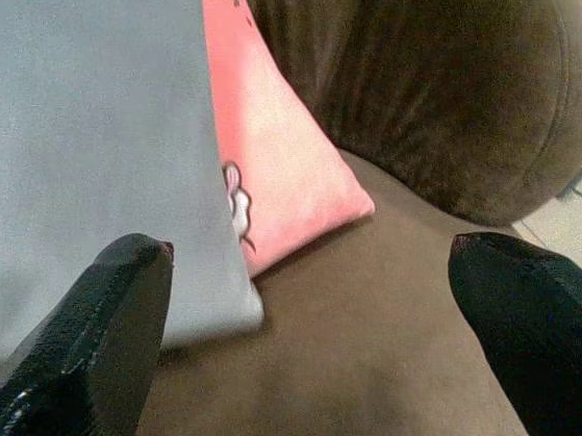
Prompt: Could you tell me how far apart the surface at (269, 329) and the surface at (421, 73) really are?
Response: Just about 34.5 centimeters.

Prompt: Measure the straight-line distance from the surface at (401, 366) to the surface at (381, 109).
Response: I get 32.1 centimeters.

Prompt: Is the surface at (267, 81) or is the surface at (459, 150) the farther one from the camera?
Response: Probably the surface at (459, 150).

